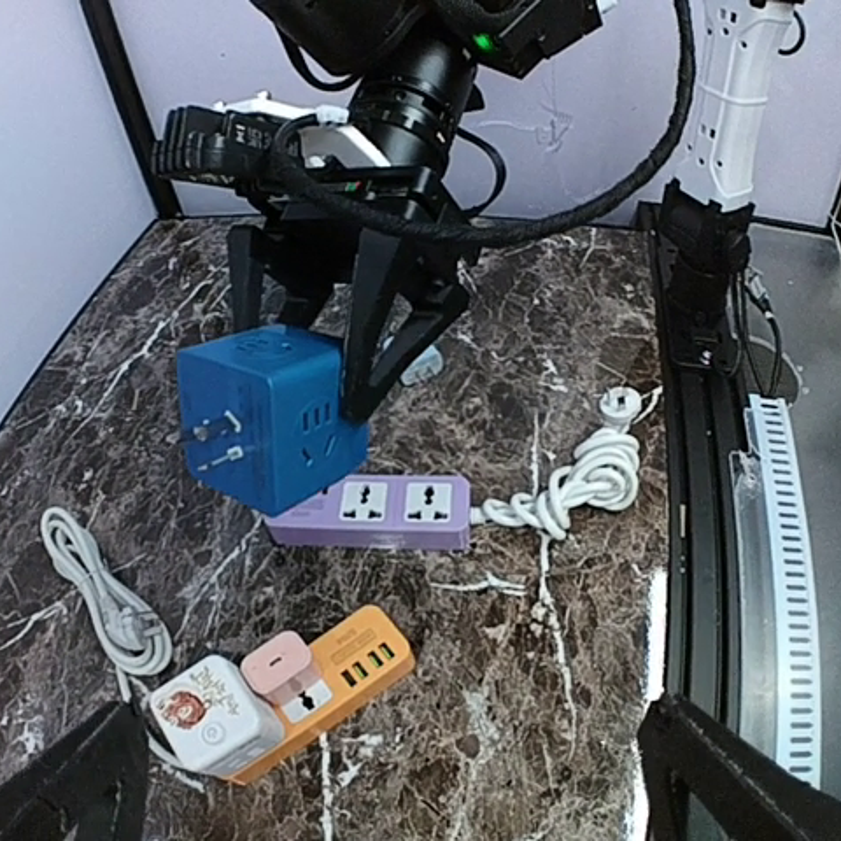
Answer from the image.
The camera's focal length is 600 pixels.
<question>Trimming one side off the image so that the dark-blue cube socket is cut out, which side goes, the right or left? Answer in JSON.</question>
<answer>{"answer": "left"}</answer>
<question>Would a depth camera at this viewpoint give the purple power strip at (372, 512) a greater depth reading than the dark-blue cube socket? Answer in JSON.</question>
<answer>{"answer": "yes"}</answer>
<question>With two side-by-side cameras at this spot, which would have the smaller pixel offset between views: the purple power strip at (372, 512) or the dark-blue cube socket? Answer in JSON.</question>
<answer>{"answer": "the purple power strip"}</answer>
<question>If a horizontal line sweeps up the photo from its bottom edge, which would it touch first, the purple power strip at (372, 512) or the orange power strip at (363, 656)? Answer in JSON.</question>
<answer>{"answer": "the orange power strip"}</answer>
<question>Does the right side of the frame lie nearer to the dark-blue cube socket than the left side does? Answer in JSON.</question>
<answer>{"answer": "no"}</answer>
